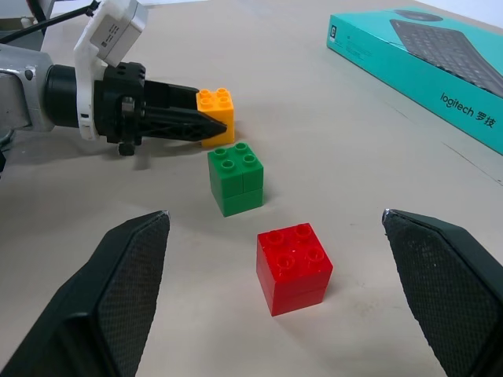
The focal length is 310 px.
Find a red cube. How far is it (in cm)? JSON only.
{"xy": [294, 266], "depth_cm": 14.7}
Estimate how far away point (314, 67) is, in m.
0.410
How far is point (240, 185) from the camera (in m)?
0.203
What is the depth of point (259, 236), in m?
0.160
